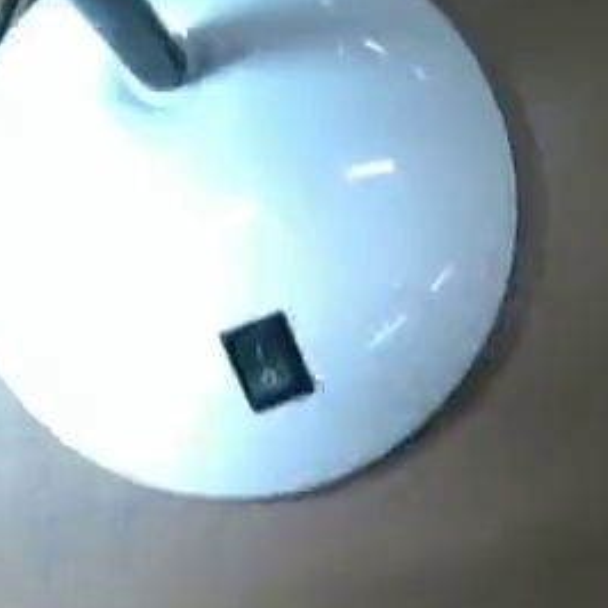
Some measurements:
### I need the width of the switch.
0.6 in

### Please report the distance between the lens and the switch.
7.8 in

